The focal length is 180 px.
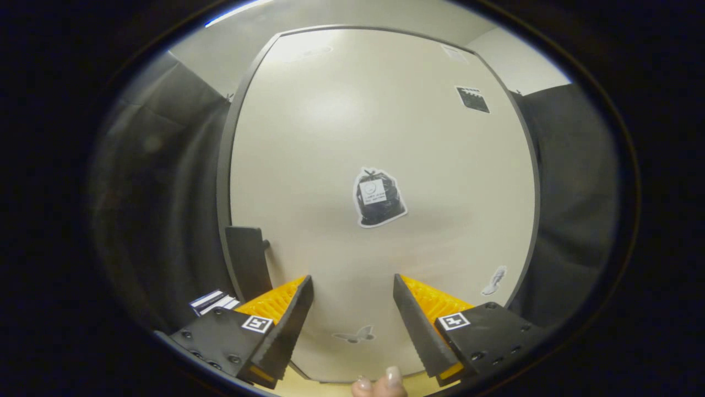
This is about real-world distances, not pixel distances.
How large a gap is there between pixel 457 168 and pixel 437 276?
0.129 meters

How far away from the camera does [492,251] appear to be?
0.159m

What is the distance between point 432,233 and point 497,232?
8.8 cm

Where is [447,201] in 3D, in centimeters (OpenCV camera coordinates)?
(8.8, -0.5, 16.2)

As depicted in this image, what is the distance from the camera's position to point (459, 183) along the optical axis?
0.531ft

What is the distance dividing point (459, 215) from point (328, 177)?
136 mm

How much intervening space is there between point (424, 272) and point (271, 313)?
14.4 centimetres

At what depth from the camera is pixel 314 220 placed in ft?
0.541

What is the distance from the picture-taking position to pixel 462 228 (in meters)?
0.161

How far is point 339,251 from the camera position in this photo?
164 mm

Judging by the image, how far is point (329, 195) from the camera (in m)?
0.165

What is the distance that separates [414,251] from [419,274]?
0.096 ft

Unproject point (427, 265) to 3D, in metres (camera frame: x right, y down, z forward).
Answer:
(0.070, 0.068, 0.161)

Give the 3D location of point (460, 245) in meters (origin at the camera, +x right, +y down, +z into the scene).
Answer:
(0.106, 0.047, 0.160)

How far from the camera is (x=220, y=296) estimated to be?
12.30 inches

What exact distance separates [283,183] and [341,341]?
0.226 m

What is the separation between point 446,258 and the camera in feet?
0.527

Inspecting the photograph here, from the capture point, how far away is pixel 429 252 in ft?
0.529
